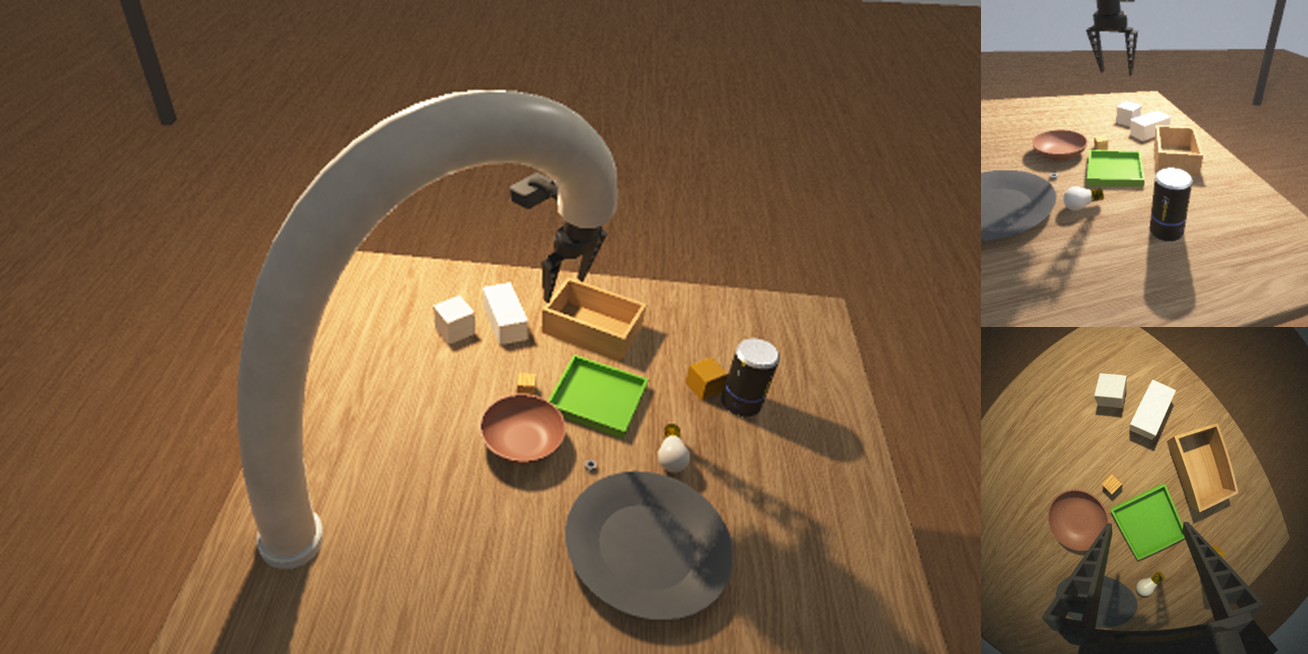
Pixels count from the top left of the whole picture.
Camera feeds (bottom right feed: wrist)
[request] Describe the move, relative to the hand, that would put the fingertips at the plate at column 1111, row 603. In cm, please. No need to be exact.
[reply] left 8, down 35, forward 13
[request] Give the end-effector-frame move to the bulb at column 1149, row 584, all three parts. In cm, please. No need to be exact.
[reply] right 2, down 25, forward 13
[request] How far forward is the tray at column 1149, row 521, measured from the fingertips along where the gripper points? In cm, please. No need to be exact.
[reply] 19
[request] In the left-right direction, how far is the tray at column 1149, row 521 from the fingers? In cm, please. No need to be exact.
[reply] right 2
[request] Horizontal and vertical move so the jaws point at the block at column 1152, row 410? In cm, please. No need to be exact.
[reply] right 2, up 13
